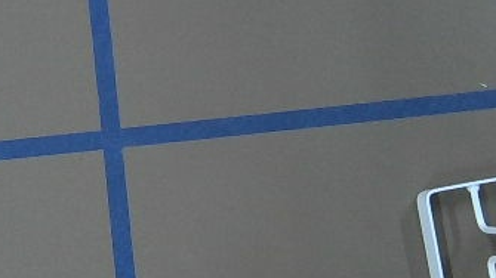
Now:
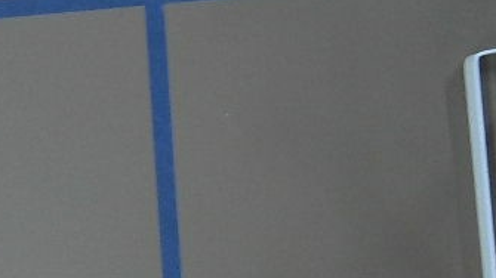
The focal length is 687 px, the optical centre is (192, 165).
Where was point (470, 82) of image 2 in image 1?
[424, 218]
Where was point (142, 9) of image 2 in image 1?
[101, 153]
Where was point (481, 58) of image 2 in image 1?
[433, 195]
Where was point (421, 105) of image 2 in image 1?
[378, 241]
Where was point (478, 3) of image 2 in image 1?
[425, 142]
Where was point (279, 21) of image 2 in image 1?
[236, 162]
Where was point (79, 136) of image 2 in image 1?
out of view
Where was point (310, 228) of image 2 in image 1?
out of view
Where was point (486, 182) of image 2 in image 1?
out of view
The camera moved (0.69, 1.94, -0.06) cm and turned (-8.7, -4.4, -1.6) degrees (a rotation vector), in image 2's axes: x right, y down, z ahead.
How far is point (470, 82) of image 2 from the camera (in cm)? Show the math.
Match in image 1: (424, 218)
Lens distortion: small
With the camera's turn undone = (424, 218) rotated by (8.7, 4.4, 1.6) degrees = (484, 121)
Disparity in y = 121 - 82 = 39 px
Pixels from centre = 121 - 165 = -44 px
Depth = (focal length · move down - pixels from centre · move ahead) / disparity = (687 · 1.94 - (-44) · (-0.06)) / 39 = (1332.78 - 2.64) / 39 = 1330.14 / 39 = 34.1 cm
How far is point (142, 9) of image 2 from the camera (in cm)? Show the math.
Match in image 1: (101, 153)
Lens distortion: small
With the camera's turn undone = (101, 153) rotated by (8.7, 4.4, 1.6) degrees = (155, 46)
Disparity in y = 46 - 9 = 37 px
Pixels from centre = 46 - 165 = -119 px
Depth = (focal length · move down - pixels from centre · move ahead) / disparity = (687 · 1.94 - (-119) · (-0.06)) / 37 = (1332.78 - 7.14) / 37 = 1325.64 / 37 = 35.8 cm
